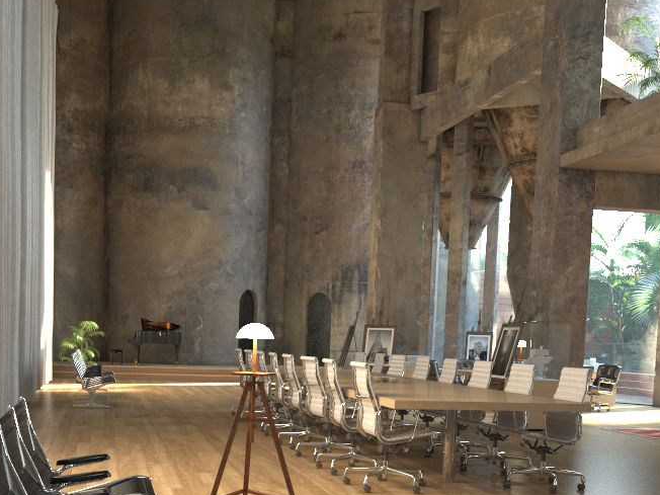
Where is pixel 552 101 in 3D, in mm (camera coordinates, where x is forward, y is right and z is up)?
(14349, 3328, 2129)

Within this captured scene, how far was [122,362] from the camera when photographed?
1004 inches

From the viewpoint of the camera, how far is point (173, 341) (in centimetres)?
2410

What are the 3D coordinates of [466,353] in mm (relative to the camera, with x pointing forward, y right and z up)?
(23522, 3572, -2779)

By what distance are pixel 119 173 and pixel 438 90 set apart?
34.8 feet

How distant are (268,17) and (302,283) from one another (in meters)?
7.91

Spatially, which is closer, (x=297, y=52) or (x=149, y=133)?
(x=149, y=133)

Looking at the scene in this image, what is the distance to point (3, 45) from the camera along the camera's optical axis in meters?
10.2

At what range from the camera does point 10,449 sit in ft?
11.7

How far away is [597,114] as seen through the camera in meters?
14.2

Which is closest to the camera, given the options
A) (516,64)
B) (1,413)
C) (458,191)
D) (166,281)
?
(1,413)

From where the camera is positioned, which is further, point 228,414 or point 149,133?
point 149,133

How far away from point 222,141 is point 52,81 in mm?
7278

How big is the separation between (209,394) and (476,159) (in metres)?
9.08

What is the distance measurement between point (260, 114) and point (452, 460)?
21089 mm

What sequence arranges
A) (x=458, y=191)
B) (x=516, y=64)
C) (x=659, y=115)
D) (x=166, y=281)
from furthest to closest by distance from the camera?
(x=166, y=281) → (x=458, y=191) → (x=516, y=64) → (x=659, y=115)

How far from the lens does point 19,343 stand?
44.5ft

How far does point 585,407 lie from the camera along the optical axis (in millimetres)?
6945

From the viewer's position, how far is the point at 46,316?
17.7 metres

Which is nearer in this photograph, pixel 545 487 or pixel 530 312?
pixel 545 487

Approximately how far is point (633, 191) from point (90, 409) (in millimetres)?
8917

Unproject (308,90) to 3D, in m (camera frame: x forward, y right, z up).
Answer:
(28.36, -0.70, 4.65)

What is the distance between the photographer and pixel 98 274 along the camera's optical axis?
26.5 metres
